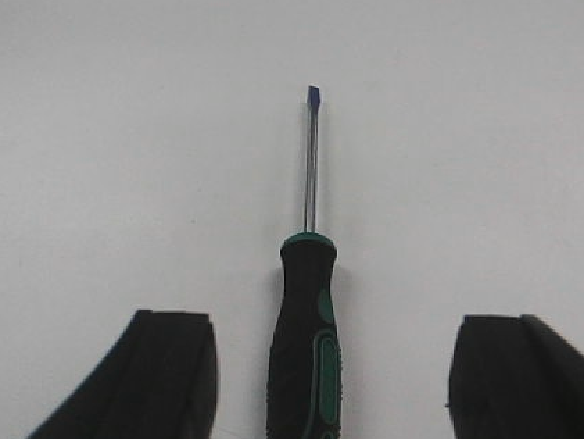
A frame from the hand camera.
Prompt: what is distance of the surface at column 328, row 366 to the camera
A. 286 millimetres
B. 161 millimetres
C. 508 millimetres
Response: A

Prompt: Work out how far the surface at column 508, row 267 is from the surface at column 509, row 203.
A. 24 millimetres
B. 16 millimetres
C. 36 millimetres
D. 11 millimetres
Response: C

Prompt: Can you estimate how far the surface at column 242, row 43 is from the surface at column 461, row 420?
A. 175 millimetres
B. 342 millimetres
Response: B

Prompt: How far into the scene is the surface at column 351, row 141, counting from the camera?
A. 713 millimetres
B. 193 millimetres
C. 371 millimetres
Response: C

Prompt: If you measured from the camera, would the surface at column 461, row 420 or the surface at column 242, row 43 be closer?
A. the surface at column 461, row 420
B. the surface at column 242, row 43
Response: A

